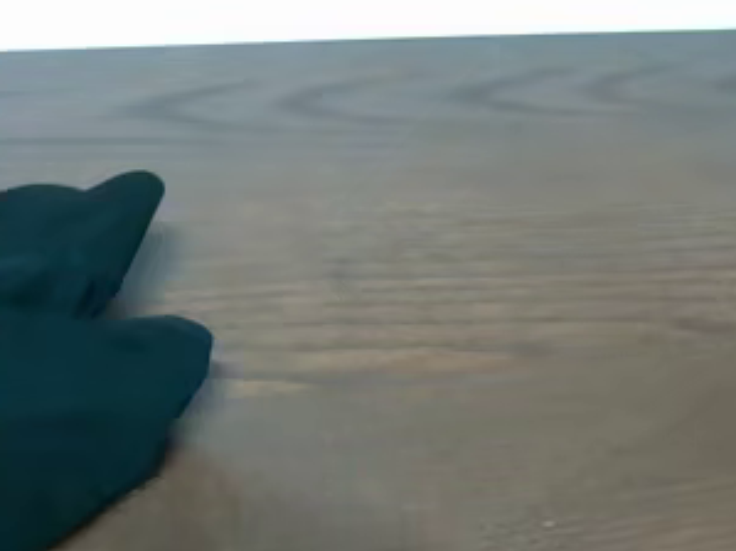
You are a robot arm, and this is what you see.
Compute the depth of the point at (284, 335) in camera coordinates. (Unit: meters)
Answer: ~0.350 m
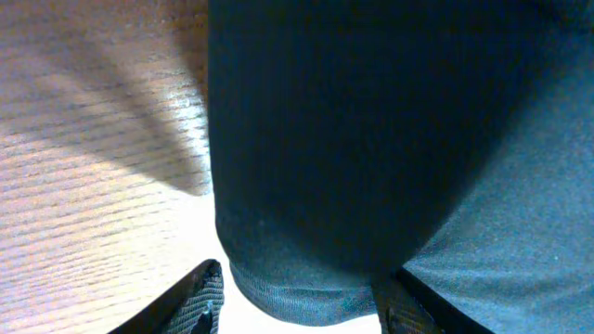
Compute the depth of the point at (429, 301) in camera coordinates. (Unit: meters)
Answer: ~0.064 m
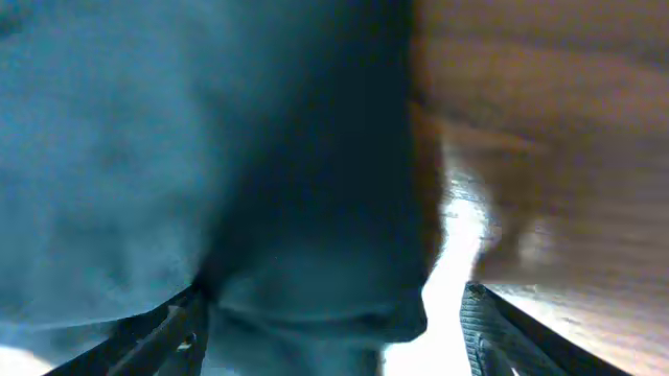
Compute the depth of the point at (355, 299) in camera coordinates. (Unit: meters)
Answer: ~0.111 m
